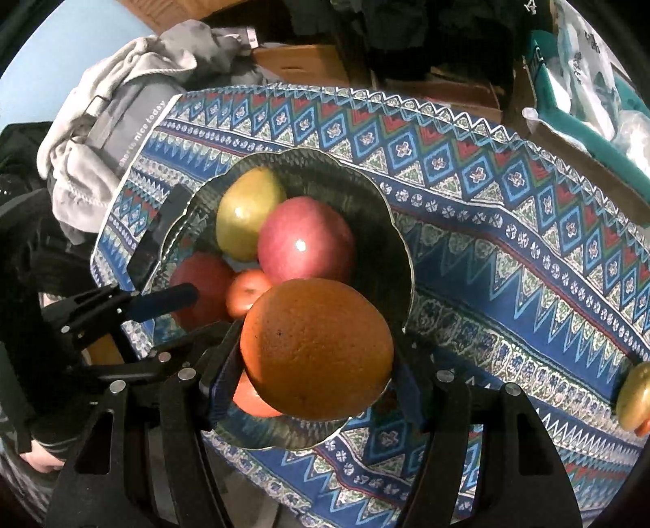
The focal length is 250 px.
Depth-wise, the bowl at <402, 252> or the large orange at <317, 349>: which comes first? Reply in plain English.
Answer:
The large orange, it seems.
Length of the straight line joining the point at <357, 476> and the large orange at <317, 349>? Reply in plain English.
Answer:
About 14.2 cm, straight-line.
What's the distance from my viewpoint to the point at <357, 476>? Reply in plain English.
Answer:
13.1 cm or so.
